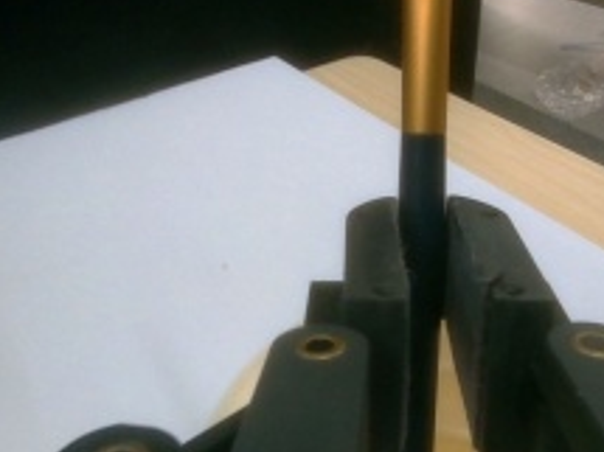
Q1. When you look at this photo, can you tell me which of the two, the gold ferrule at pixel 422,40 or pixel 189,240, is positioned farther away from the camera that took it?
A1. pixel 189,240

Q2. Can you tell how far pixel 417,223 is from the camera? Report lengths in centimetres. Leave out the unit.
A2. 9.4

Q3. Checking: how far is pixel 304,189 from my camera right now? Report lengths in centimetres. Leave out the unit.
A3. 38.5

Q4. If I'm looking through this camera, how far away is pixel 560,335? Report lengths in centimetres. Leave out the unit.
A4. 7.0

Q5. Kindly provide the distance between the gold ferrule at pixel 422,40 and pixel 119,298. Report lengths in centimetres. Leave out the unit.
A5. 27.0

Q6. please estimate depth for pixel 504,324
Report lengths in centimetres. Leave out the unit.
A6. 7.4

